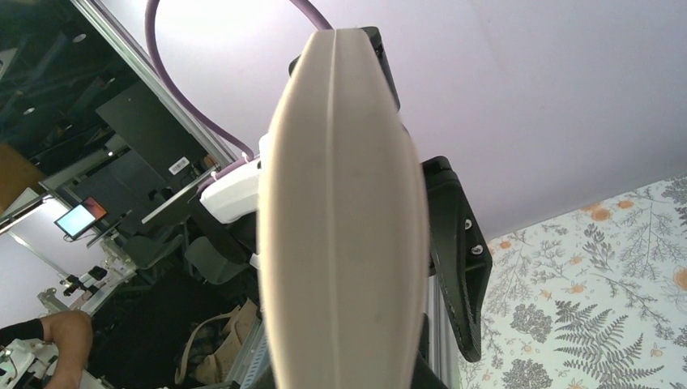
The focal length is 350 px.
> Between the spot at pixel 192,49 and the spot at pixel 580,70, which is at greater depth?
the spot at pixel 192,49
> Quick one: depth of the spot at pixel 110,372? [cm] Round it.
about 117 cm
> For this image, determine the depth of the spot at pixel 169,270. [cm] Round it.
about 150 cm
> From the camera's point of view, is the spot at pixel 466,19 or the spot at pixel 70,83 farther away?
the spot at pixel 70,83
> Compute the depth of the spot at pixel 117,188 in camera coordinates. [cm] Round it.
about 339 cm
